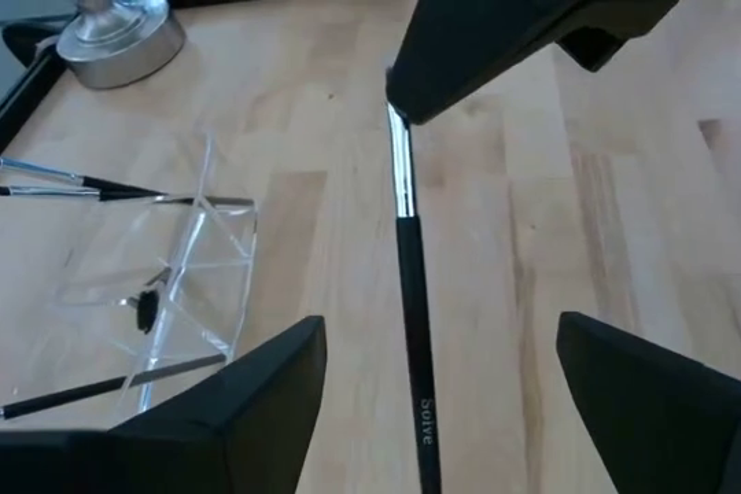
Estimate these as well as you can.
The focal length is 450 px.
the thin dark makeup stick at (13, 410) in-plane TCP correction:
Left by 7 inches and down by 3 inches.
